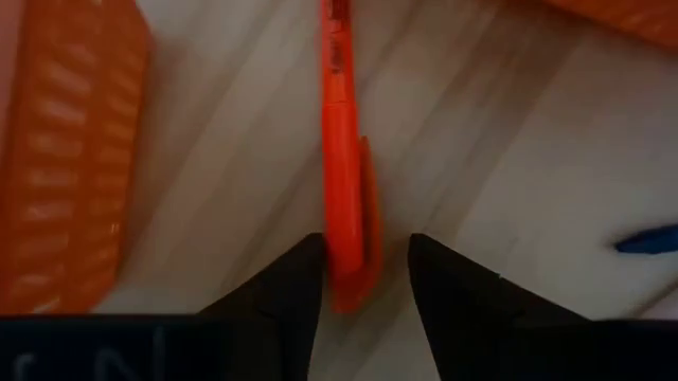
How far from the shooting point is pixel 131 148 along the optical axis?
3.96 inches

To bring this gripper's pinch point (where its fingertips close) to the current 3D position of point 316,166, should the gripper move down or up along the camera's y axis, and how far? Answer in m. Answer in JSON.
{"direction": "up", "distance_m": 0.027}

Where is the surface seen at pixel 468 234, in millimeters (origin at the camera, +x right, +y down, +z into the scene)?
(39, 12, 104)

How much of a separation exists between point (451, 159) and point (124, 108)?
0.10 metres

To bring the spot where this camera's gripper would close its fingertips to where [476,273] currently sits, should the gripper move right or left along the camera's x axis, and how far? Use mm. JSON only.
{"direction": "right", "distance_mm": 20}

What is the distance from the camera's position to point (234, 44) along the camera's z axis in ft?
0.34

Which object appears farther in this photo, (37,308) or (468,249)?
(468,249)

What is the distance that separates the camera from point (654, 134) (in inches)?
4.10

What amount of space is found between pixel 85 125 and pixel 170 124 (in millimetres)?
28

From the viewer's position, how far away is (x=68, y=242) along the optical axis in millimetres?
78

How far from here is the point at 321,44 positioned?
4.09 inches

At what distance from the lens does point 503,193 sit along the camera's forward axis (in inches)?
4.10

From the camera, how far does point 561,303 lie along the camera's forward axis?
104 mm

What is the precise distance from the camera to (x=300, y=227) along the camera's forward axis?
4.09 inches

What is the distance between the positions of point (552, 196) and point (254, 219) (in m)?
0.09

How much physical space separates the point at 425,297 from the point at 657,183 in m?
0.08

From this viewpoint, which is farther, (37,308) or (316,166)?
(316,166)

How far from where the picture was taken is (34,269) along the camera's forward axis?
0.07 metres

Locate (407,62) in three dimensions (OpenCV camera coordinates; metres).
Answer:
(0.020, -0.040, 0.104)

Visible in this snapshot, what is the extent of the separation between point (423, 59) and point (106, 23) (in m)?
0.08

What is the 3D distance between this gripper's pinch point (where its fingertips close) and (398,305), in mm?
18

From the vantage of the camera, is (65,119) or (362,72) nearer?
(65,119)

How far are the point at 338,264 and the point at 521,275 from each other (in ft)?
0.19

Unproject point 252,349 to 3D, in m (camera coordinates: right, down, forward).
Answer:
(-0.011, 0.020, 0.043)

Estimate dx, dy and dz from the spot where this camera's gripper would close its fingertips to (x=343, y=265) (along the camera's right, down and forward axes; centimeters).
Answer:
(-0.9, 0.1, -1.5)
